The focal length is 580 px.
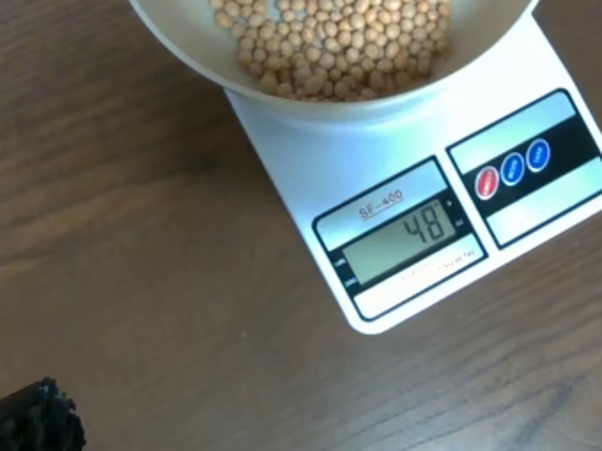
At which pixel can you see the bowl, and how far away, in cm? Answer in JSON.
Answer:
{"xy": [160, 27], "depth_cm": 20.6}

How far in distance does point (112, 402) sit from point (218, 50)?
6.87 inches

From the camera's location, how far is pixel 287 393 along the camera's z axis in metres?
0.279

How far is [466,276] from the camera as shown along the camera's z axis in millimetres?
266

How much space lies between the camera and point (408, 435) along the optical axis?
27.1cm

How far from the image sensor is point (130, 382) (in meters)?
0.287

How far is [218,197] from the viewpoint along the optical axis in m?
0.297

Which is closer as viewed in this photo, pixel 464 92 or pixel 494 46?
pixel 494 46

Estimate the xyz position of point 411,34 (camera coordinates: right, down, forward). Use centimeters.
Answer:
(5.0, -8.6, 25.5)

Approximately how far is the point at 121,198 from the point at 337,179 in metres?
0.113

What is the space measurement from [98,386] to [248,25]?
0.611 feet

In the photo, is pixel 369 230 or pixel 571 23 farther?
pixel 571 23

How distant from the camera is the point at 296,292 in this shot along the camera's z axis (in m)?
0.286

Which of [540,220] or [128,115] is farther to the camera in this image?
[128,115]

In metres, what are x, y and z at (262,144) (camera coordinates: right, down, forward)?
(-0.017, -0.039, 0.277)

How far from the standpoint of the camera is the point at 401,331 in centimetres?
27.9

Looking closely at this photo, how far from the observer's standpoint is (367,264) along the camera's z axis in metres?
0.268

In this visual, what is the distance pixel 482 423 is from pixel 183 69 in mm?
235

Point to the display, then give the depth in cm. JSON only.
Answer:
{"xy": [402, 230], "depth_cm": 26.8}

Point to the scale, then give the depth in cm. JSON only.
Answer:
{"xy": [438, 244], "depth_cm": 26.7}
